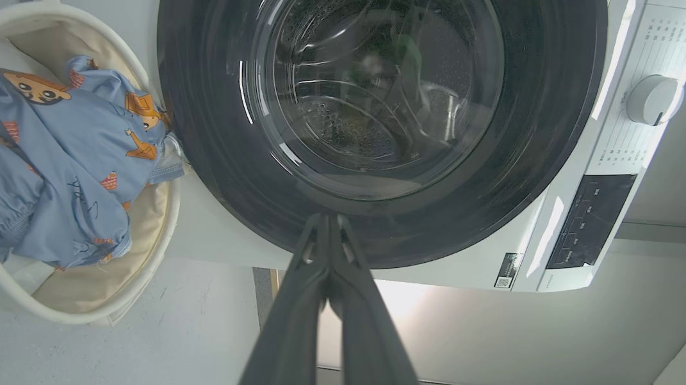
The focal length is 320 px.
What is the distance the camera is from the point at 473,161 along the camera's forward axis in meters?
0.399

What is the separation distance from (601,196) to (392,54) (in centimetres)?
34.2

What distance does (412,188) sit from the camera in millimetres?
433

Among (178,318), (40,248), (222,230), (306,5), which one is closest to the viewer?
(40,248)

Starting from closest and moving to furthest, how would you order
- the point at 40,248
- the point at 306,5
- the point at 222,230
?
the point at 40,248 < the point at 306,5 < the point at 222,230

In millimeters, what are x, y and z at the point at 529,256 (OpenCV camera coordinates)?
(273, 94, 462)

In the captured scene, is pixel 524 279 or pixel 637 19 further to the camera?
pixel 524 279

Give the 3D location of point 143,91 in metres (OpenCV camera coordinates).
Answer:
(-0.241, -0.122, 0.369)

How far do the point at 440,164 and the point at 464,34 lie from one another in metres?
0.159

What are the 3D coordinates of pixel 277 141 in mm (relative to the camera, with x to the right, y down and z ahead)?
(-91, -71, 436)

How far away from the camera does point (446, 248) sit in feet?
1.346

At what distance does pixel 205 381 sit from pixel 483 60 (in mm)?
1173

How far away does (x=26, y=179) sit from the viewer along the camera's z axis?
25.7 cm

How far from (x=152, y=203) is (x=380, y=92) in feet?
1.149

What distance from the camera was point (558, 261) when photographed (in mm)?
466

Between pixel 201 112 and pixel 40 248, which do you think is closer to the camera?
pixel 40 248

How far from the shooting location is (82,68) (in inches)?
12.22

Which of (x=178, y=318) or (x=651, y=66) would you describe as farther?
(x=178, y=318)

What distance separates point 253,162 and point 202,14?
7.23 inches

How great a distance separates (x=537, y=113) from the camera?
0.351m

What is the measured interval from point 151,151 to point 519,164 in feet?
1.412

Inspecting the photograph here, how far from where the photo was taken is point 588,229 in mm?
445

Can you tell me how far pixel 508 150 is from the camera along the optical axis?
380 mm
